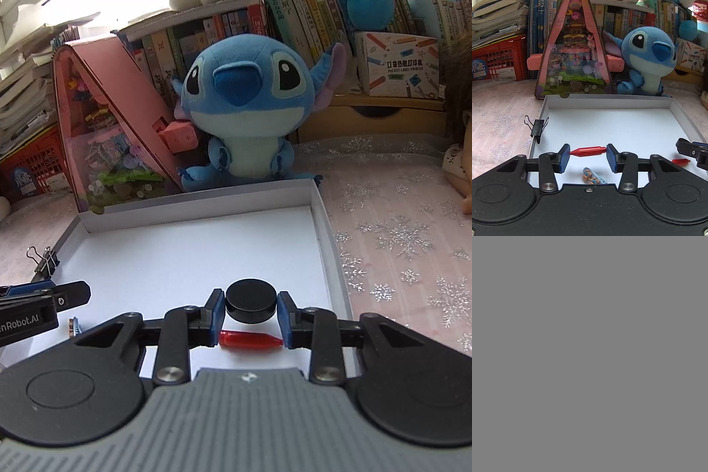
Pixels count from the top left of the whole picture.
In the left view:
Query: Would you say pixel (60, 48) sits under 10 centimetres away from the camera?
Result: no
Query: How far off is pixel (338, 125) from whoever took this picture?
Result: Looks like 33.7 centimetres.
Query: Give me the range from the camera to the black round puck at pixel (250, 299).
Result: 14.4 centimetres or so.
Query: distance from pixel (239, 48) to pixel (60, 48)?
Result: Just about 20.9 centimetres.
Query: pixel (302, 301) or pixel (244, 217) nearer to camera
Result: Pixel (302, 301) is closer.
Query: how far is pixel (244, 217) from the black round puck at pixel (250, 299) in real life
Result: Roughly 15.6 centimetres in a straight line.
Query: is pixel (411, 47) nearer to camera compared to pixel (209, 37)
Result: yes
